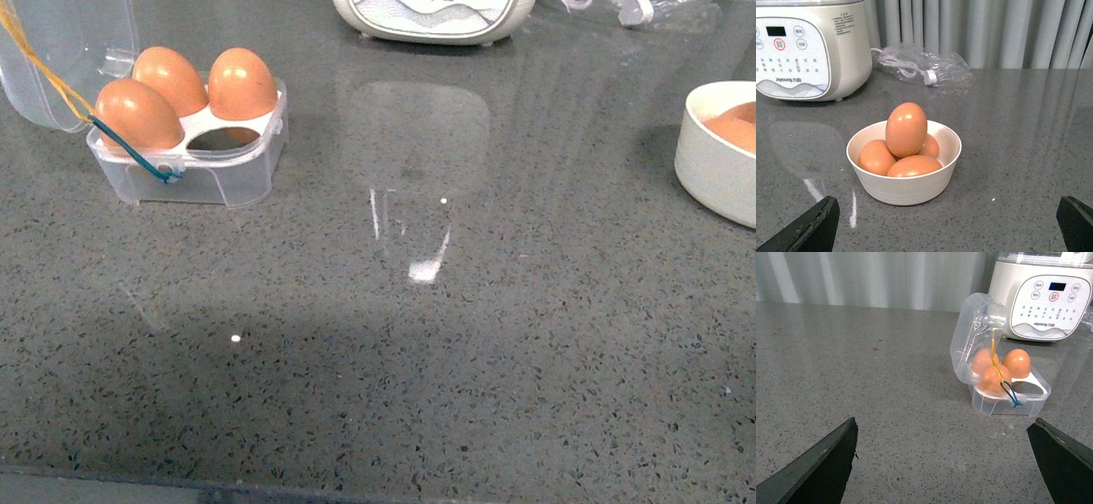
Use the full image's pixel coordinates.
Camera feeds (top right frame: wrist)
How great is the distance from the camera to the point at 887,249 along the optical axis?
0.216 m

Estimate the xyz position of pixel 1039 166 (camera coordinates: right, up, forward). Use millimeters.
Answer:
(138, -49, 320)

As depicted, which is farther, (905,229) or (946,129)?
(946,129)

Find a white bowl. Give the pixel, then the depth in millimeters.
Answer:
[904,184], 232 millimeters

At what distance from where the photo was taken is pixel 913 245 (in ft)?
0.725

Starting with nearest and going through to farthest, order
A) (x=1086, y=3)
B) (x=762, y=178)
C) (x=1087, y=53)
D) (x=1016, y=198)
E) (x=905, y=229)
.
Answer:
1. (x=905, y=229)
2. (x=1016, y=198)
3. (x=762, y=178)
4. (x=1086, y=3)
5. (x=1087, y=53)

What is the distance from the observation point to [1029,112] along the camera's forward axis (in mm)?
468

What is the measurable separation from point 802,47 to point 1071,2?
603mm

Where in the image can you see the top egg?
(906, 128)

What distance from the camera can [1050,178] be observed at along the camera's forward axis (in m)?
0.301

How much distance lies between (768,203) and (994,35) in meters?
0.642

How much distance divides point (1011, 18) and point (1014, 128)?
0.388 metres

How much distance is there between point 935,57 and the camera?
0.581 m

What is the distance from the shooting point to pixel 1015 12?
670 millimetres

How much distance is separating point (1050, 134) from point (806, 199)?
336 mm

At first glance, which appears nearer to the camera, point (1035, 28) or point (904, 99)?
point (904, 99)

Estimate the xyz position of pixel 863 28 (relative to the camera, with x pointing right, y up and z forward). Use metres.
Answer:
(-0.116, 0.184, 0.515)

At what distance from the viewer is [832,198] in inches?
3.78

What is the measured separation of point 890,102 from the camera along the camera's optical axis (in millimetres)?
515
